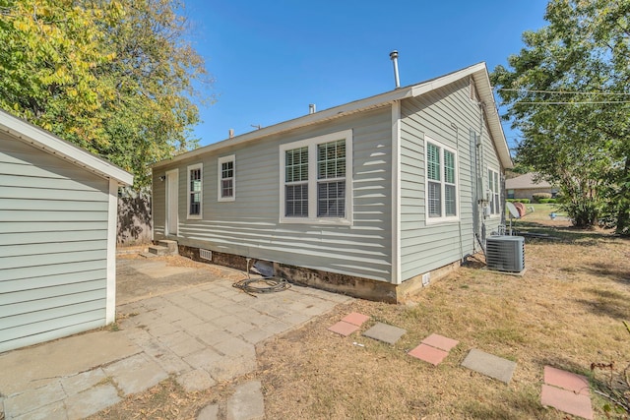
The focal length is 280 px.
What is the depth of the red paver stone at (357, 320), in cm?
392.4
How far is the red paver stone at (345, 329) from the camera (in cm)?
363.2
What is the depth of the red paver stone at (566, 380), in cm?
250.2
